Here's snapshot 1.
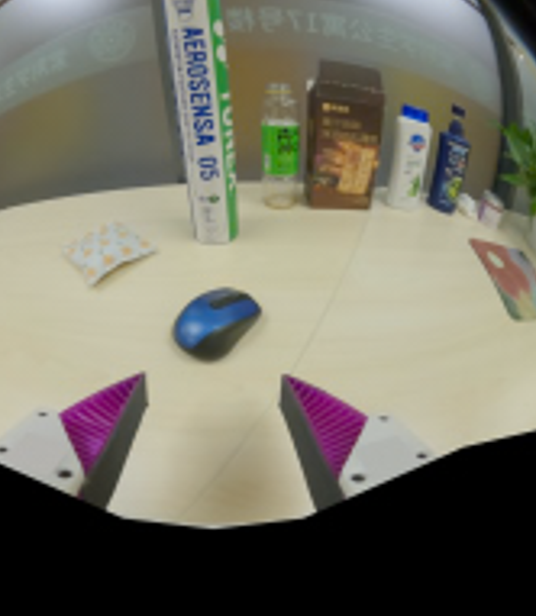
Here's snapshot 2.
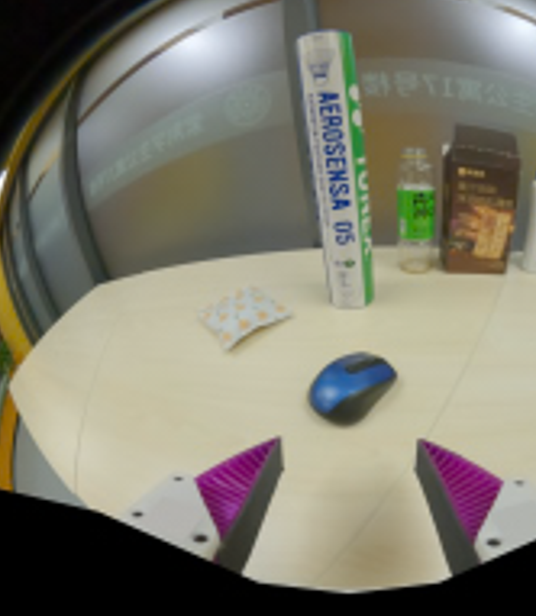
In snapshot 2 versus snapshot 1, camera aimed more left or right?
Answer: Left.
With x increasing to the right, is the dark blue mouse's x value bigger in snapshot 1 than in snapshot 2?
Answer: No.
